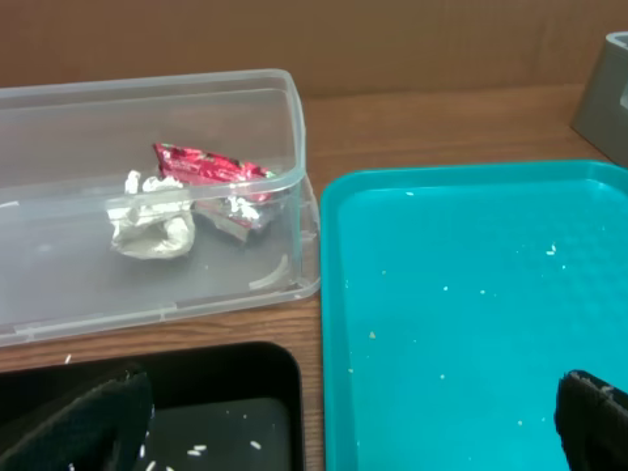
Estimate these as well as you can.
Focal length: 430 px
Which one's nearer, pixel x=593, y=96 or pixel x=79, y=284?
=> pixel x=79, y=284
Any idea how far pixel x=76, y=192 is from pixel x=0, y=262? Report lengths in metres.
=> 0.173 m
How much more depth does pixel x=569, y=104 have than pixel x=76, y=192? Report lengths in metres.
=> 0.109 m
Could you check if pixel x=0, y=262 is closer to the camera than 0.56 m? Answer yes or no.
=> yes
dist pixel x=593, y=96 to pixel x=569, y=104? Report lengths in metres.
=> 0.094 m
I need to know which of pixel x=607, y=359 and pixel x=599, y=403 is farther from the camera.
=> pixel x=607, y=359
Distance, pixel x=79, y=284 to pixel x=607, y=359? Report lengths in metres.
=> 0.339 m
